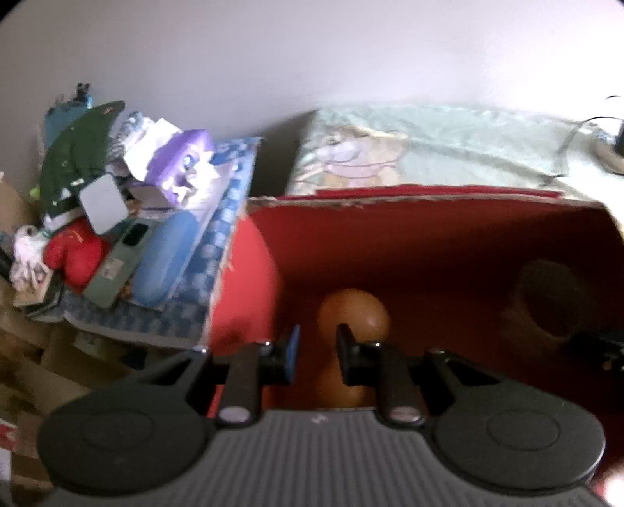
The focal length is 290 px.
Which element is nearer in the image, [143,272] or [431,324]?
[431,324]

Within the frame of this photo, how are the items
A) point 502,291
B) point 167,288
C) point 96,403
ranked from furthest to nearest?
point 167,288, point 502,291, point 96,403

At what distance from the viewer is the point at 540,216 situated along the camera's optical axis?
0.512ft

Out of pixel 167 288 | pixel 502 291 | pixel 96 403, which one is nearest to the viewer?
pixel 96 403

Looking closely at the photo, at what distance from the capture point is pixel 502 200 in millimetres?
159

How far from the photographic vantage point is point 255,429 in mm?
54

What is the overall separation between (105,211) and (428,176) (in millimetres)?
483

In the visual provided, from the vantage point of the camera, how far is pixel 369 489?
3.8 cm

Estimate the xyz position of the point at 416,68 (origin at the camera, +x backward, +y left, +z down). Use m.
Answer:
(-0.424, -0.180, -0.360)

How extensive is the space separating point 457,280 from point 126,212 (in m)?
0.449

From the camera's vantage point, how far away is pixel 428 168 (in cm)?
39.1

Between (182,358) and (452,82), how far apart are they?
568 millimetres

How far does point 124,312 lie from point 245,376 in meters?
0.361

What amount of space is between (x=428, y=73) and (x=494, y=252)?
416 millimetres

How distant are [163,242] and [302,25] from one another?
0.483 metres

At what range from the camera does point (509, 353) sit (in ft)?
0.671

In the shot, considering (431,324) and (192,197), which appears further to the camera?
(192,197)

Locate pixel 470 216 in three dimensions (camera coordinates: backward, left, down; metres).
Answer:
(-0.176, -0.102, -0.032)

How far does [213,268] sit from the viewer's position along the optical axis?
1.137 feet

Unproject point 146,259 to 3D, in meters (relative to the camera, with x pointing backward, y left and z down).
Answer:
(-0.344, 0.235, -0.006)

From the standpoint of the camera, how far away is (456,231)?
189 mm

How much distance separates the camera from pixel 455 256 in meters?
0.208

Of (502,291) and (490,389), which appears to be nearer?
(490,389)
